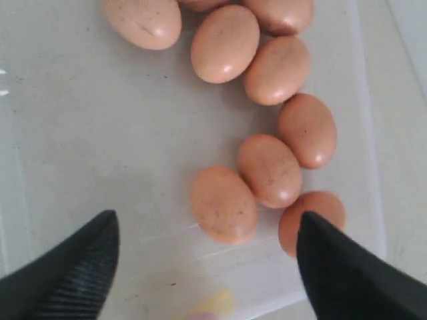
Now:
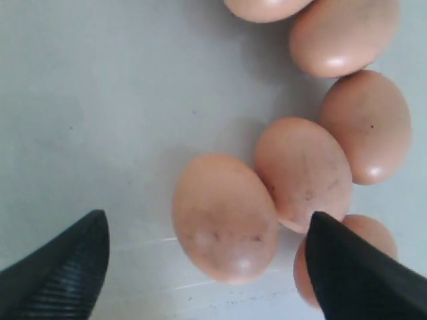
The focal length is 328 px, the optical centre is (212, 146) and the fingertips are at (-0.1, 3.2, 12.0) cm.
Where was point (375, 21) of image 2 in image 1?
[291, 66]
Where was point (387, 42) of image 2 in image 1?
[303, 75]
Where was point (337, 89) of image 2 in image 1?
[283, 109]
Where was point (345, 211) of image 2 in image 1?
[300, 190]
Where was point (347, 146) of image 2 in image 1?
[294, 146]
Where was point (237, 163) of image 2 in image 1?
[224, 170]
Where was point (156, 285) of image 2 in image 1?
[190, 256]
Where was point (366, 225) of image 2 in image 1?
[319, 196]
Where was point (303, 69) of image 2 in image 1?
[256, 102]
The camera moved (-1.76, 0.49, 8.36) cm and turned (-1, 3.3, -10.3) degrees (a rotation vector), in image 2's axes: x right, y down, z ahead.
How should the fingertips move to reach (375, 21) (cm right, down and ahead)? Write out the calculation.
Match in image 1: (291, 66)
Lens distortion: small
With the camera's turn undone = (291, 66) rotated by (1, -3.3, 10.3) degrees = (285, 75)
Disparity in x = 285 - 375 = -90 px
Pixels from centre = 285 - 212 = 73 px
Depth = (focal length · move right - pixels from centre · move ahead) / disparity = (328 · (-1.76) - 73 · 8.36) / (-90) = (-577.28 - 610.28) / (-90) = -1187.56 / (-90) = 13.2 cm
Right of the camera = (x - centre x) · depth / focal length = (375 - 212) · 13.2 / 328 = 6.6 cm
Down from the camera = (y - centre y) · depth / focal length = (21 - 146) · 13.2 / 328 = -5.0 cm
Offset = (right, down, depth) - fingertips = (6.6, -5.0, 13.2) - (-0.1, 3.2, 12.0) = (6.7, -8.2, 1.2) cm
Would closing now pinch that exact spot? no
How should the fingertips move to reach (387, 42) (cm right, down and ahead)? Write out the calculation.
Match in image 1: (303, 75)
Lens distortion: small
With the camera's turn undone = (303, 75) rotated by (1, -3.3, 10.3) degrees = (295, 86)
Disparity in x = 295 - 387 = -92 px
Pixels from centre = 295 - 212 = 83 px
Depth = (focal length · move right - pixels from centre · move ahead) / disparity = (328 · (-1.76) - 83 · 8.36) / (-92) = (-577.28 - 693.88) / (-92) = -1271.16 / (-92) = 13.8 cm
Right of the camera = (x - centre x) · depth / focal length = (387 - 212) · 13.8 / 328 = 7.4 cm
Down from the camera = (y - centre y) · depth / focal length = (42 - 146) · 13.8 / 328 = -4.4 cm
Offset = (right, down, depth) - fingertips = (7.4, -4.4, 13.8) - (-0.1, 3.2, 12.0) = (7.5, -7.6, 1.8) cm
Would closing now pinch that exact spot? no
